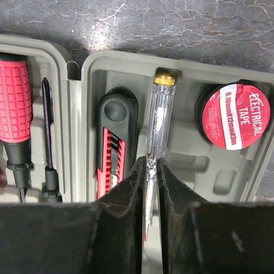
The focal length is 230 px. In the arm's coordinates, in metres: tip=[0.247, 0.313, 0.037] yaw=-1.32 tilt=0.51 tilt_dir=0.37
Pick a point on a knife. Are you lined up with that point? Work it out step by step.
Knife: pixel (115, 141)
Where the gripper would land: (153, 147)
Offset right in the image ~ -0.025 m
Offset up in the image ~ 0.013 m
Image right, in the arm's axes = (cos(yaw), sin(yaw)) = (cos(-1.32), sin(-1.32)) = (0.248, -0.969)
Image up, in the arm's axes = (-sin(yaw), cos(yaw)) = (0.969, 0.248)
Move = offset right * image right + offset up * image up = -0.025 * (0.248, -0.969) + 0.013 * (0.969, 0.248) = (0.006, 0.027) m
New position = tip + move = (0.247, 0.313) + (0.006, 0.027) = (0.253, 0.340) m
Distance to move = sqrt(0.006**2 + 0.027**2) = 0.028 m
Lined up (within 0.02 m)? 0.028 >= 0.02, so no
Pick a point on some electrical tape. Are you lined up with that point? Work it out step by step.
Electrical tape: pixel (236, 116)
Where the gripper would land: (153, 147)
Offset right in the image ~ 0.051 m
Offset up in the image ~ 0.031 m
Image right, in the arm's axes = (cos(yaw), sin(yaw)) = (cos(-1.32), sin(-1.32)) = (0.248, -0.969)
Image up, in the arm's axes = (-sin(yaw), cos(yaw)) = (0.969, 0.248)
Move = offset right * image right + offset up * image up = 0.051 * (0.248, -0.969) + 0.031 * (0.969, 0.248) = (0.043, -0.042) m
New position = tip + move = (0.247, 0.313) + (0.043, -0.042) = (0.290, 0.271) m
Distance to move = sqrt(0.043**2 + (-0.042)**2) = 0.060 m
Lined up (within 0.02 m)? 0.060 >= 0.02, so no
